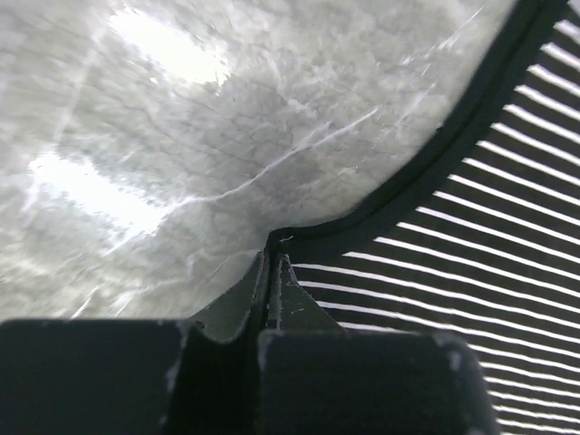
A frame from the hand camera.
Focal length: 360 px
farther object (pixel (246, 275) | pixel (428, 235)):
pixel (428, 235)
pixel (316, 22) z-depth:
13.9 cm
depth of pixel (542, 218):
18.2 cm
distance from pixel (542, 218) to pixel (316, 22):
14.9 cm
pixel (155, 164) distance from lens:
14.4 cm
